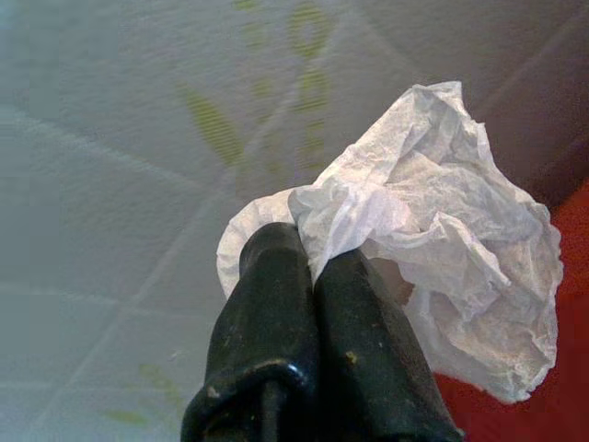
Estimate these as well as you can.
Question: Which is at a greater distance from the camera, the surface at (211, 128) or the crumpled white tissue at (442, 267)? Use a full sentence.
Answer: For the surface at (211, 128) versus the crumpled white tissue at (442, 267), the deeper object is the surface at (211, 128).

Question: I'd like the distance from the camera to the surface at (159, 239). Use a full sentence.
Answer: Measured from the camera, the surface at (159, 239) is 20.6 centimeters away.

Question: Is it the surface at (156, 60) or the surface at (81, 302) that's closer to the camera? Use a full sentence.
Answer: Of the surface at (156, 60) and the surface at (81, 302), the one in front from the camera's view is the surface at (156, 60).

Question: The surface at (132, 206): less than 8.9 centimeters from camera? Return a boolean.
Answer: false

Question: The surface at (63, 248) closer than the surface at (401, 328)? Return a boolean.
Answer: false

